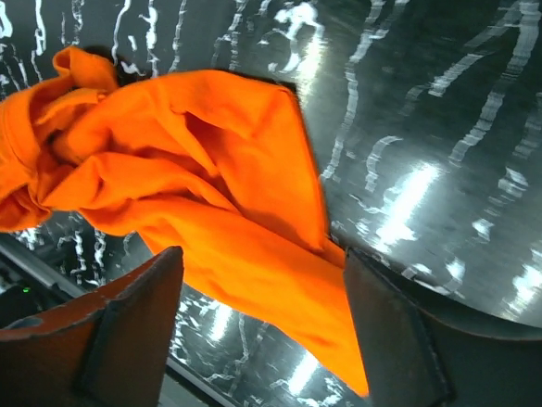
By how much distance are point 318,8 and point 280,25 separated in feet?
0.086

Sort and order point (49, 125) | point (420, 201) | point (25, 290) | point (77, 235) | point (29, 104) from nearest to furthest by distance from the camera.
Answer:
1. point (420, 201)
2. point (29, 104)
3. point (49, 125)
4. point (77, 235)
5. point (25, 290)

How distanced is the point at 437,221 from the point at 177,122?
18.2 centimetres

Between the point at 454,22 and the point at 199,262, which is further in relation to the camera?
the point at 199,262

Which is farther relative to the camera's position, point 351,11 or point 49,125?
point 49,125

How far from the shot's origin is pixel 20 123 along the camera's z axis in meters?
0.252

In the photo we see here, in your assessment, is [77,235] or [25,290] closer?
[77,235]

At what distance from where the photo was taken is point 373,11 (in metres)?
0.204

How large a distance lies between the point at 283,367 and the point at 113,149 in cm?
25.6

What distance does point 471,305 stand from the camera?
0.243m

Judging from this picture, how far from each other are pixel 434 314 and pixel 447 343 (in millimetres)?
16

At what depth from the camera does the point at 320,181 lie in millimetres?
258

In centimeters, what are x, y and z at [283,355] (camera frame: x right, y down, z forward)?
(1.2, 14.5, 34.3)

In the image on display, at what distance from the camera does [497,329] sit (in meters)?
0.066

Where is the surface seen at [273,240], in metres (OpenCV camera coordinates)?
(0.002, 0.027, 0.265)

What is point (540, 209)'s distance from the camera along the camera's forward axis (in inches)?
8.05

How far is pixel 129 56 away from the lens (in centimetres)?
29.0

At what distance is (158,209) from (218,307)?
0.434ft

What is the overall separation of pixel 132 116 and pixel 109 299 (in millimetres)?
219

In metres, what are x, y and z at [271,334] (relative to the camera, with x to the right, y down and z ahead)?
(0.001, 0.123, 0.339)

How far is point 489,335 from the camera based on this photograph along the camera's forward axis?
0.060m

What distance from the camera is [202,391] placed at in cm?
43.3

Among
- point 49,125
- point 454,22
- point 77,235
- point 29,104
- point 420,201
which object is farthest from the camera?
point 77,235
